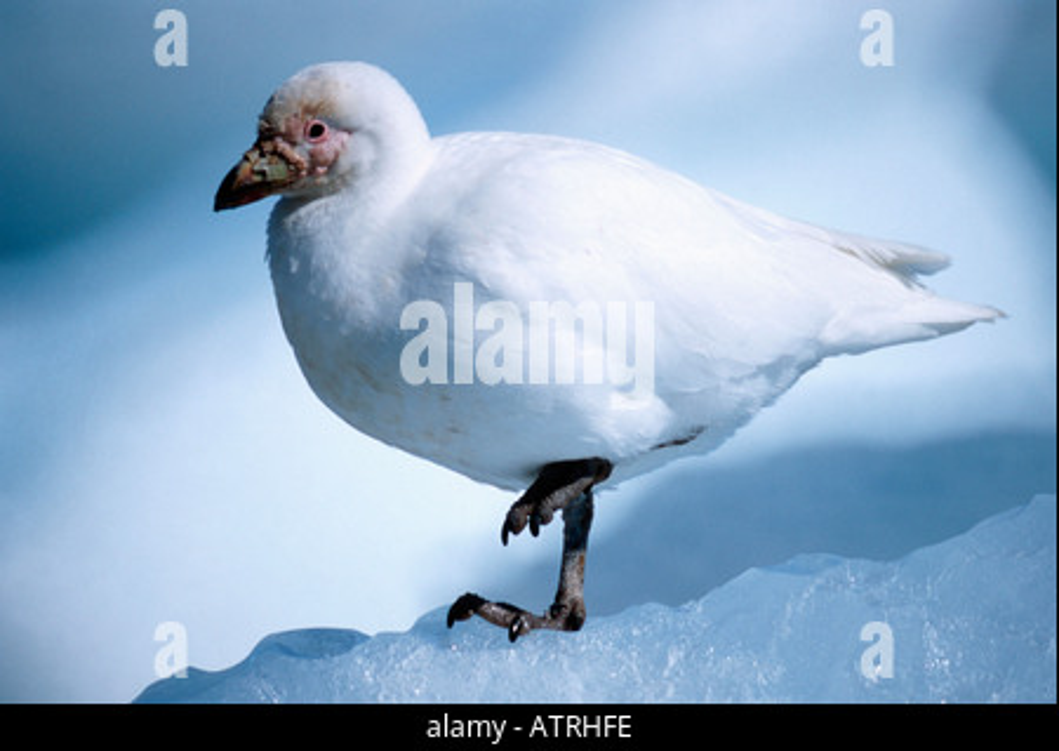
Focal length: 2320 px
> Estimate how far from the lens the white bird at column 547, row 297 is. Roughly is fine. Write numbers in words.
forty-two inches
> Estimate how far from the lens the spot at column 615, row 351 is. Roughly is fine. Write numbers in words.
forty-three inches
> Estimate how far from the lens the spot at column 728, row 617 is. Roughly is fine. Write numbers in words.
forty-seven inches
> Estimate how far from the lens the spot at column 716, row 387 is. Roughly is fine. Write numbers in words.
forty-four inches
